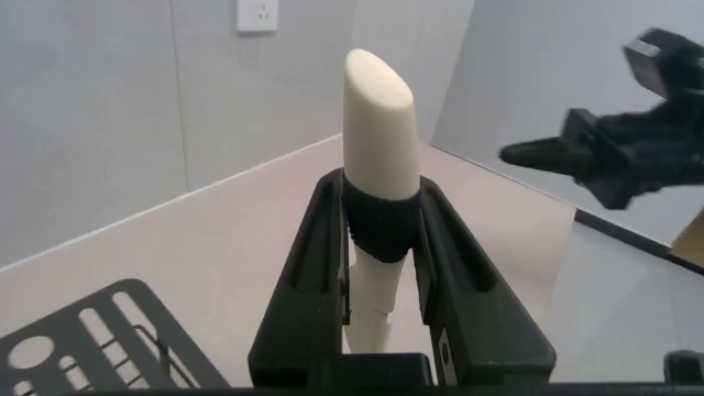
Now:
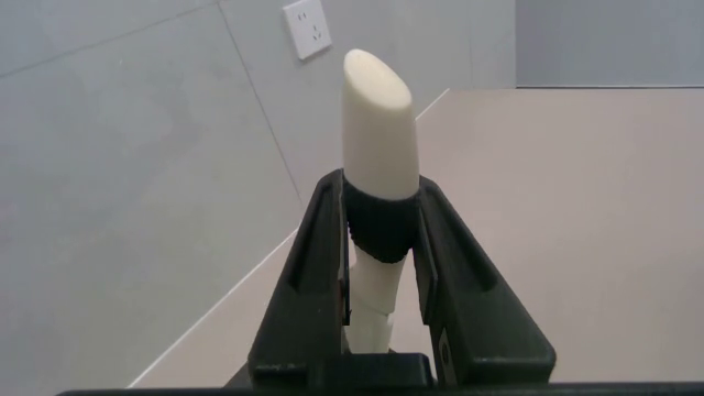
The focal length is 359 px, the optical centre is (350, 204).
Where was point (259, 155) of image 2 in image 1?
[156, 108]
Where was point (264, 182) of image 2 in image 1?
[153, 138]
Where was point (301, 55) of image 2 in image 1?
[240, 28]
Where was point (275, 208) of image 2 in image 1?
[156, 170]
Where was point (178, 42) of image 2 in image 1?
out of view
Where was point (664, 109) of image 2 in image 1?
[530, 205]
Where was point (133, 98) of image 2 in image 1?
out of view
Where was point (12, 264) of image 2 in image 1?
out of view
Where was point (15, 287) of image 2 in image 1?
out of view
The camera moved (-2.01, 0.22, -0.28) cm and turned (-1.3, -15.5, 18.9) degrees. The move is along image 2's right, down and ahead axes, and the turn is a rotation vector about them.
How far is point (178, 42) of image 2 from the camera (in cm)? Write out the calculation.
Match in image 1: out of view, so can't triangulate
Depth ~ 43.3 cm
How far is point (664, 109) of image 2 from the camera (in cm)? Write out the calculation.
Match in image 1: (530, 205)
Lens distortion: too large to triangulate
Depth ~ 71.3 cm
